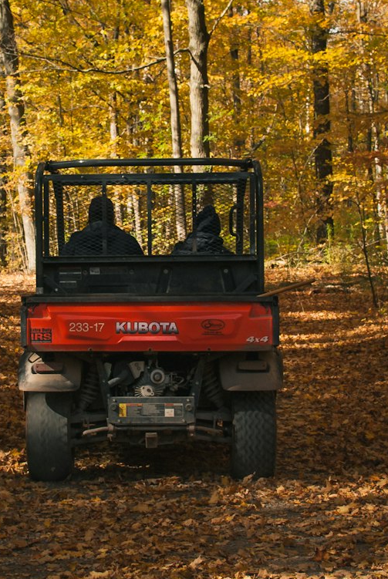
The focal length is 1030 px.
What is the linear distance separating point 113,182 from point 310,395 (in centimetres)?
390

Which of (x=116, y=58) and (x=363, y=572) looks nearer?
(x=363, y=572)

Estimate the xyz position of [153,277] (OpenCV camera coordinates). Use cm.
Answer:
(-32, -9, 812)

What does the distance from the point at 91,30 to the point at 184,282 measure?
1801 centimetres

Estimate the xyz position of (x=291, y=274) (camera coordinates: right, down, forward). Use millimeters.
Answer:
(2183, -342, 23394)

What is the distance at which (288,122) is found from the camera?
26393 millimetres

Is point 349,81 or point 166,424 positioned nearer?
point 166,424

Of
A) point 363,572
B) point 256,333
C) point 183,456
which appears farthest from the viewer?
point 183,456

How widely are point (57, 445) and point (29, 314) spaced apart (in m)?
0.96

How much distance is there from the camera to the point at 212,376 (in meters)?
7.60

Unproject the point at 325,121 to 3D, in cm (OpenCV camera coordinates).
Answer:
(328, -419, 2561)

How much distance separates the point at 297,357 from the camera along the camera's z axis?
1355 centimetres

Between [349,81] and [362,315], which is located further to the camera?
[349,81]

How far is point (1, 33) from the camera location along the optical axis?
23615mm

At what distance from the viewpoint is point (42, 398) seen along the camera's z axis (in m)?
7.30

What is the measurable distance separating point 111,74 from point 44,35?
315cm

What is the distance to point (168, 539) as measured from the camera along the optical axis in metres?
6.06

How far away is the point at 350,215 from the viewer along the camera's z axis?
82.9 ft

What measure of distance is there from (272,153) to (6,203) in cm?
1083

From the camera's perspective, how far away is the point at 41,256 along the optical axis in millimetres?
8125

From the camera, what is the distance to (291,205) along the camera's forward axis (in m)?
27.4

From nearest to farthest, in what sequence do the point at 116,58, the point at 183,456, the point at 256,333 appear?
the point at 256,333 < the point at 183,456 < the point at 116,58

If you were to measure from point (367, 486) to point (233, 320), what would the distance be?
1440 millimetres
